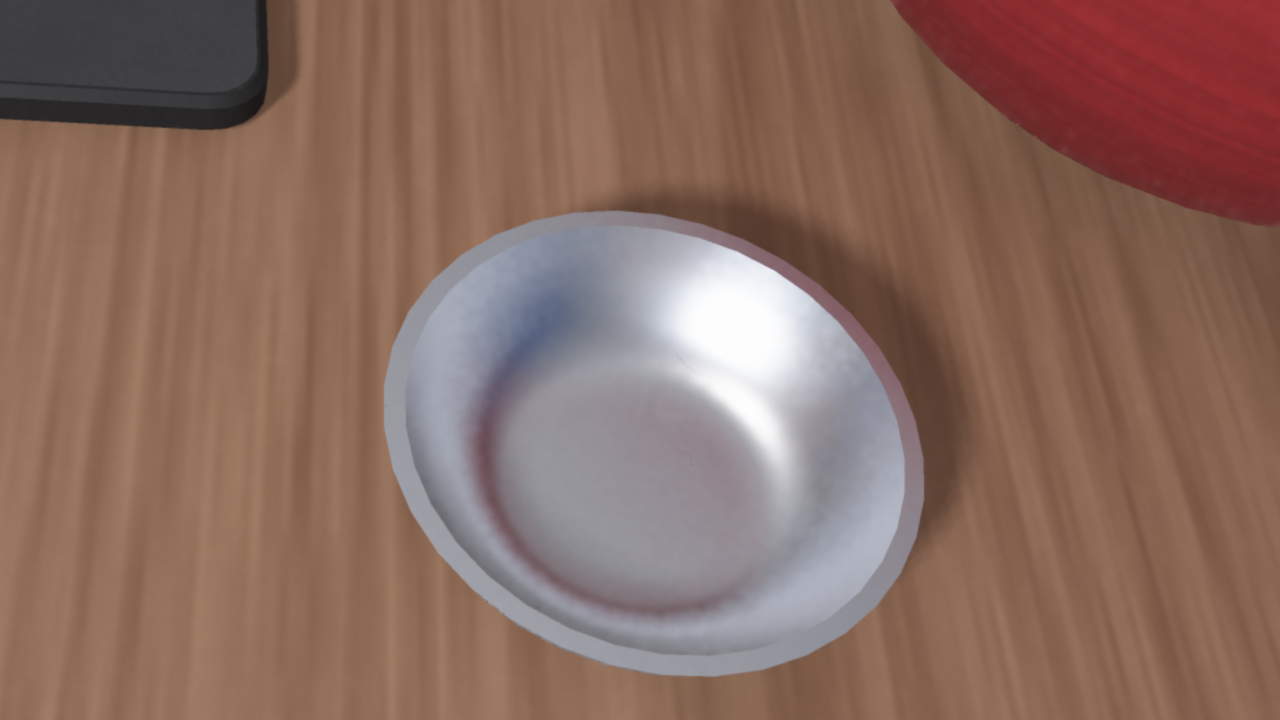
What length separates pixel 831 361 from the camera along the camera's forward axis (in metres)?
0.279

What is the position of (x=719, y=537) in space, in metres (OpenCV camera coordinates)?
(0.012, 0.026, 0.270)

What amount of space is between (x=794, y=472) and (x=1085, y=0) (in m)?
0.082

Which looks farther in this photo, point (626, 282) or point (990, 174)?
point (990, 174)

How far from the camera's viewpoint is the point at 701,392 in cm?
28.5

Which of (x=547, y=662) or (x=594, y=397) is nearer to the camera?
(x=547, y=662)

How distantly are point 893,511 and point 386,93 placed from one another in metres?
0.117

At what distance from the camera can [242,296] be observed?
28.0cm

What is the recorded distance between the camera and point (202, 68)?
29.5 centimetres

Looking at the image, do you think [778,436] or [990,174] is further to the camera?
[990,174]

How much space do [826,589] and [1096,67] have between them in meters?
0.089

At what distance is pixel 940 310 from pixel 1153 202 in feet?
0.190

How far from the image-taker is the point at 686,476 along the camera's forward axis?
275mm

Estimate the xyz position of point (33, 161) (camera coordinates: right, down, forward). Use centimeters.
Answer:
(-9.6, -3.1, 28.6)

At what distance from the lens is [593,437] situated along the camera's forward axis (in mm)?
275

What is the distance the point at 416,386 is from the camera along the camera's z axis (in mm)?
256

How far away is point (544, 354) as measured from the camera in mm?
280

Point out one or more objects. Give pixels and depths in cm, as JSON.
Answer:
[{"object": "bowl", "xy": [653, 444], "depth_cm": 27.7}]
